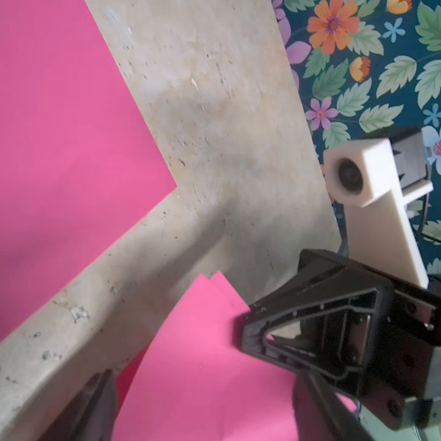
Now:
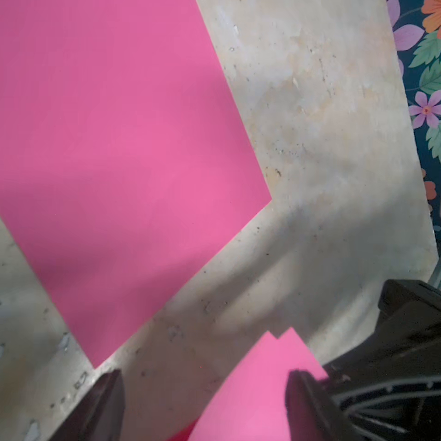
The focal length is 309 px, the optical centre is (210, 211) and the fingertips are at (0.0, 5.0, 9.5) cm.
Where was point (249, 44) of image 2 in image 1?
[143, 45]
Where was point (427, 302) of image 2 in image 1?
[325, 258]
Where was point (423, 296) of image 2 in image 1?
[323, 255]
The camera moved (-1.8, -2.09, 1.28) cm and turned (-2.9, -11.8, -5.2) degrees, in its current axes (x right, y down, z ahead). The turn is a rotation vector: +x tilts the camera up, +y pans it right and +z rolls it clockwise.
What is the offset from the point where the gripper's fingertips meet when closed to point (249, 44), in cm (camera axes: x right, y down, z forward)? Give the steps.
In image 1: (143, 45)
Lens distortion: small
Corrected for the turn = (143, 45) rotated by (2.9, 11.8, 5.2) degrees = (223, 25)
Shift in x = 223 - 249 = -26 px
Pixels from centre = 223 - 210 = 13 px
Depth = (focal length * move right - pixels from centre * move ahead) / shift = (309 * (-1.8) - 13 * 1.28) / (-26) = (-556.2 - 16.64) / (-26) = -572.84 / (-26) = 22.0 cm
Right of the camera ≈ 2.7 cm
Down from the camera ≈ -11.1 cm
Offset = (right, down, depth) - fingertips = (2.7, -11.1, 22.0) - (0.0, 5.0, 9.5) = (2.7, -16.1, 12.5) cm
Is that point where the fingertips would close? no
